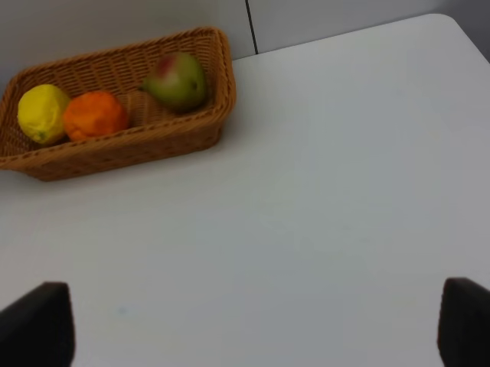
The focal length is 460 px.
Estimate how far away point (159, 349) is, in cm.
40.1
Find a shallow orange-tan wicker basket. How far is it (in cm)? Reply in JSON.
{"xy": [161, 134], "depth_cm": 49.4}
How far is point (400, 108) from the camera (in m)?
0.53
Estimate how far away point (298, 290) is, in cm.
40.9
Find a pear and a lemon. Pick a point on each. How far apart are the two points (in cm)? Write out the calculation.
Pear: at (176, 82), depth ≈ 54.7 cm
Lemon: at (43, 105), depth ≈ 55.9 cm
Offset in the image plane ≈ 16.3 cm
Depth offset = 55.9 - 54.7 = 1.2 cm
Distance = sqrt(offset in the image plane^2 + depth offset^2) = sqrt(16.3^2 + 1.2^2) = 16.3 cm
